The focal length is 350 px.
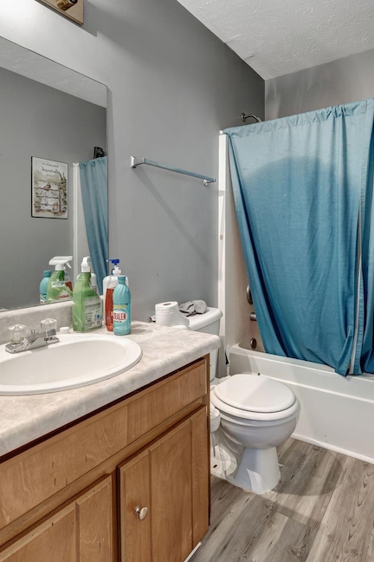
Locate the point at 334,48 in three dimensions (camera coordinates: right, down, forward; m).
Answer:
(0.96, -1.52, 2.10)

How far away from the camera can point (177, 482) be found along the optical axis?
1135 mm

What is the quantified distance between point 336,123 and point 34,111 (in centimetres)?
156

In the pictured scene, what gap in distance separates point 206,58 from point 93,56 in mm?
933

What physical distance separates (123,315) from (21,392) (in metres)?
0.51

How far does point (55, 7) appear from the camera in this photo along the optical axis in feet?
3.88

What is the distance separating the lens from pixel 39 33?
1163mm

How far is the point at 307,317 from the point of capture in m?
2.09

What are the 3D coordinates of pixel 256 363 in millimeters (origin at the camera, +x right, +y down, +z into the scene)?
(433, 493, 2211)

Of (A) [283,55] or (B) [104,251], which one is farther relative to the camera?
(A) [283,55]

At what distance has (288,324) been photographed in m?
2.19

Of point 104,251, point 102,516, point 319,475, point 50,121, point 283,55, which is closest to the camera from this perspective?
point 102,516

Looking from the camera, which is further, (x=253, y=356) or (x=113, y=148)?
(x=253, y=356)

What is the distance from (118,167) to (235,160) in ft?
3.23

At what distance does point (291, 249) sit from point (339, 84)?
1261 mm

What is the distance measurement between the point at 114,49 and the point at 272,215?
1.24m

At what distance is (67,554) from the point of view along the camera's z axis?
814 millimetres

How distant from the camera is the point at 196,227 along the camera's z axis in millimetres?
2047

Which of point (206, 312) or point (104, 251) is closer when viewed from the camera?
point (104, 251)

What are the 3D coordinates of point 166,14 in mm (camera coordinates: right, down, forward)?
(-105, -1390, 1691)

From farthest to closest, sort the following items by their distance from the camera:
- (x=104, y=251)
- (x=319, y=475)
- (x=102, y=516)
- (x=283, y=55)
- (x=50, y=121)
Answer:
(x=283, y=55)
(x=319, y=475)
(x=104, y=251)
(x=50, y=121)
(x=102, y=516)

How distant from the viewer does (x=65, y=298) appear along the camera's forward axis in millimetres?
1336

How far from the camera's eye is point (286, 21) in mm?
1825
